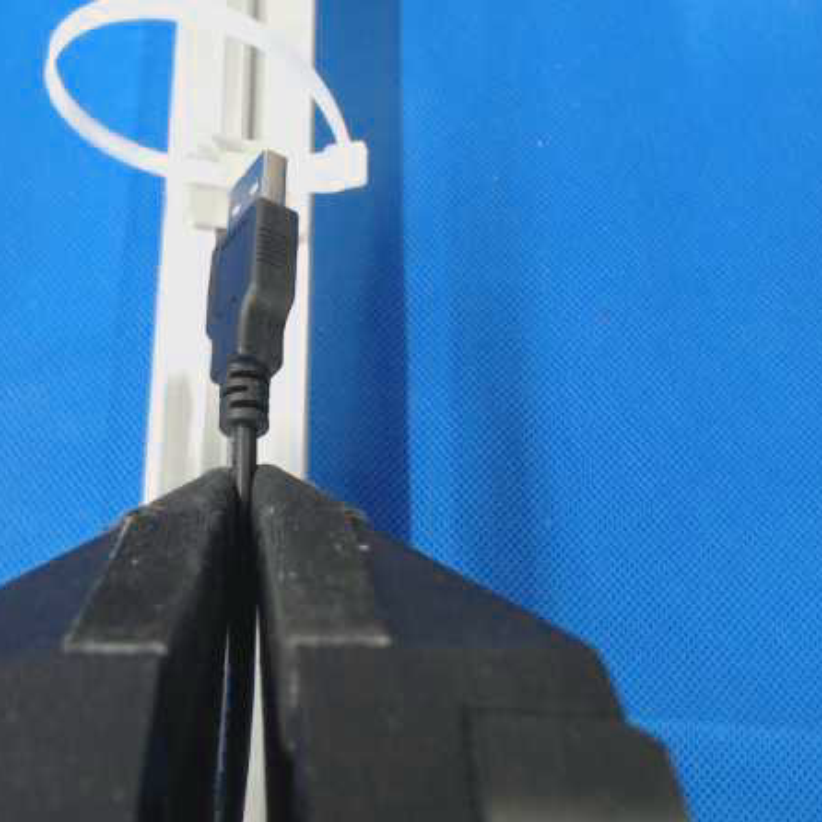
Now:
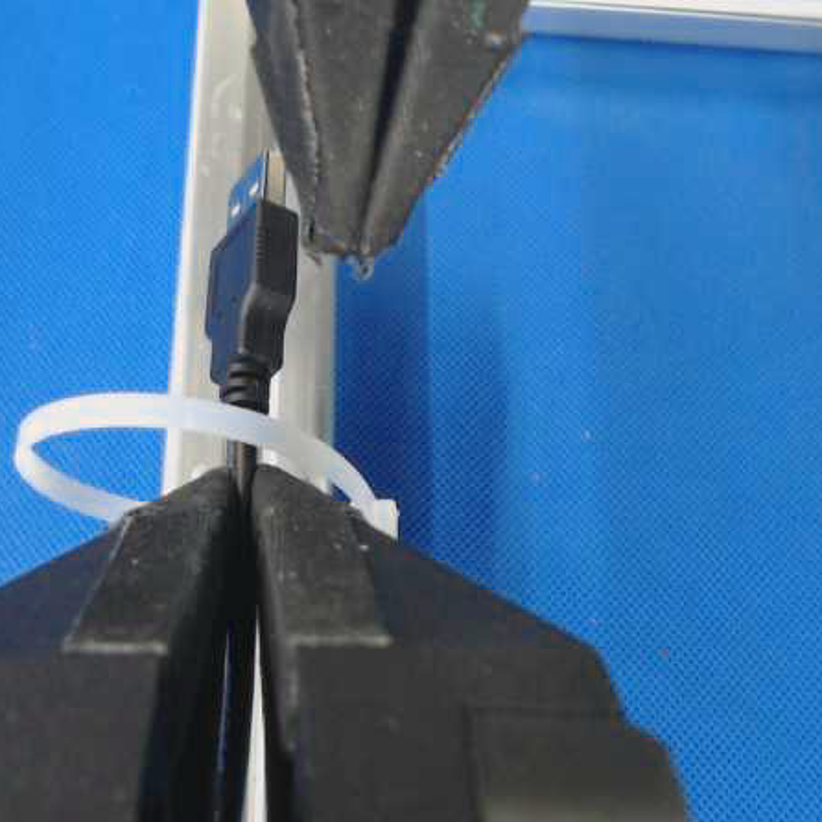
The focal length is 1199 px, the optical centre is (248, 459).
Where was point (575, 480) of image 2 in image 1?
[530, 179]
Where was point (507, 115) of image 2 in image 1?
out of view
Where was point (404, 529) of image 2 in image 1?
[380, 218]
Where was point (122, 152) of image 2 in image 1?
out of view
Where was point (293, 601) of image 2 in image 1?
on the gripper
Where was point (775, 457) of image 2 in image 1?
[705, 162]
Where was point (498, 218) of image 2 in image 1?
out of view
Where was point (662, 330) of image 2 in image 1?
[608, 60]
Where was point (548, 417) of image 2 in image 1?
[506, 129]
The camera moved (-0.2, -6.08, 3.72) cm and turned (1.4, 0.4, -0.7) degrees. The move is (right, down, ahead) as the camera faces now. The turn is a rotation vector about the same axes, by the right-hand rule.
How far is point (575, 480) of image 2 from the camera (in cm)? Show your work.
Same point in image 1: (530, 179)
Lens distortion: small
Corrected for the turn = (530, 179) rotated by (-1.4, -0.4, 0.7) degrees = (523, 214)
Disparity in y = 214 − 480 = -266 px
Pixels from centre = 214 − 459 = -245 px
Depth = (focal length × move down − pixels from centre × move ahead) / disparity = (1199 × (-6.08) − (-245) × 3.72) / (-266) = (-7289.92 − (-911.4)) / (-266) = -6378.52 / (-266) = 24.0 cm
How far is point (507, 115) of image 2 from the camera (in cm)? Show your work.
Same point in image 1: out of view, so can't triangulate
Depth by eye ≈ 27.4 cm
